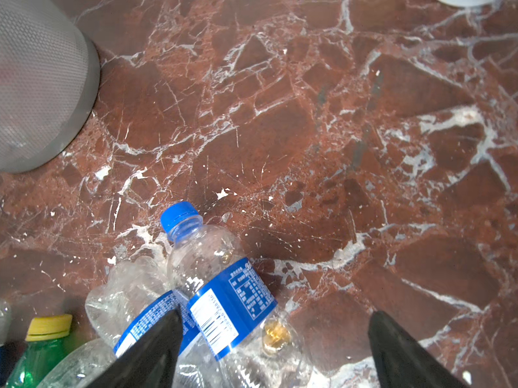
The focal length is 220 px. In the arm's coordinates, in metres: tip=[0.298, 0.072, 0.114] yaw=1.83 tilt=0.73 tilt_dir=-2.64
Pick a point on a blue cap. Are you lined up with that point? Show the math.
Blue cap: pixel (182, 210)
Going straight down, the gripper lands at: (295, 284)
Error right in the picture ≈ -0.089 m
Error up in the picture ≈ 0.059 m
Picture right, in the arm's axes = (cos(yaw), sin(yaw)) = (cos(1.83), sin(1.83)) = (-0.256, 0.967)
Picture up, in the arm's axes = (-sin(yaw), cos(yaw)) = (-0.967, -0.256)
Move = error right · picture right + error up · picture up = -0.089 · (-0.256, 0.967) + 0.059 · (-0.967, -0.256) = (-0.034, -0.101) m
Goal = tip + move = (0.298, 0.072) + (-0.034, -0.101) = (0.264, -0.029) m
Length of the move = √((-0.034)² + (-0.101)²) = 0.107 m
Lined up (within 0.02 m)? 0.107 ≥ 0.02, so no
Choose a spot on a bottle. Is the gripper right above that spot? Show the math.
Bottle: pixel (260, 352)
Going straight down, the gripper lands at: (295, 284)
Error right in the picture ≈ -0.032 m
Error up in the picture ≈ -0.053 m
Picture right, in the arm's axes = (cos(yaw), sin(yaw)) = (cos(1.83), sin(1.83)) = (-0.256, 0.967)
Picture up, in the arm's axes = (-sin(yaw), cos(yaw)) = (-0.967, -0.256)
Move = error right · picture right + error up · picture up = -0.032 · (-0.256, 0.967) + (-0.053) · (-0.967, -0.256) = (0.059, -0.017) m
Goal = tip + move = (0.298, 0.072) + (0.059, -0.017) = (0.357, 0.055) m
Length of the move = √(0.059² + (-0.017)²) = 0.061 m
Lined up (within 0.02 m)? 0.061 ≥ 0.02, so no
